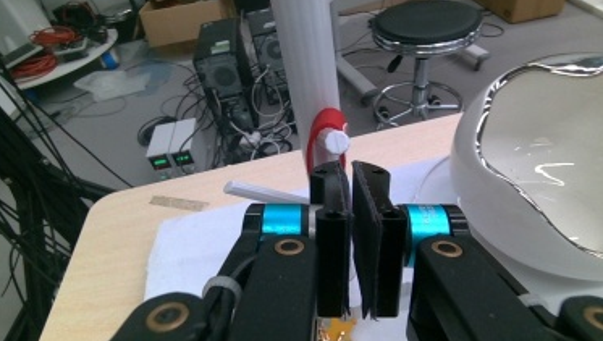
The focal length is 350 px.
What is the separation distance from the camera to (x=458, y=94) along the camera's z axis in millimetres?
1495

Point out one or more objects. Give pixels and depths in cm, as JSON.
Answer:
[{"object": "red hook", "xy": [322, 141], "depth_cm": 13.6}]

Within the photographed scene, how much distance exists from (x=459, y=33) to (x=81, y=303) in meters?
1.048

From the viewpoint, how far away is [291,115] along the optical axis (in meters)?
1.565

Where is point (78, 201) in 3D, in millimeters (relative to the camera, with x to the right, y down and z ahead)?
(-650, 90, 1036)

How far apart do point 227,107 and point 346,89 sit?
575mm

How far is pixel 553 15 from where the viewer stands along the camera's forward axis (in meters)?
1.943

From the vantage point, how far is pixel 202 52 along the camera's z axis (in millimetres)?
1368

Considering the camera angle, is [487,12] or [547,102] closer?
[547,102]

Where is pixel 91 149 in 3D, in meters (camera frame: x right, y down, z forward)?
(-1.010, -0.101, 1.712)

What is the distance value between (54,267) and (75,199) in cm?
25.5

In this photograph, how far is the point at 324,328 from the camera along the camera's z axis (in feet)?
0.712

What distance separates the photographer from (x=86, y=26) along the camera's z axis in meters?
2.451

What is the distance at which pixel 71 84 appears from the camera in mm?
2297

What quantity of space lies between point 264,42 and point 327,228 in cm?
153.6

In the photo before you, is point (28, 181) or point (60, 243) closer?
point (28, 181)

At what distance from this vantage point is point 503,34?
1.893m

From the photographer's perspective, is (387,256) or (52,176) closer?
(387,256)
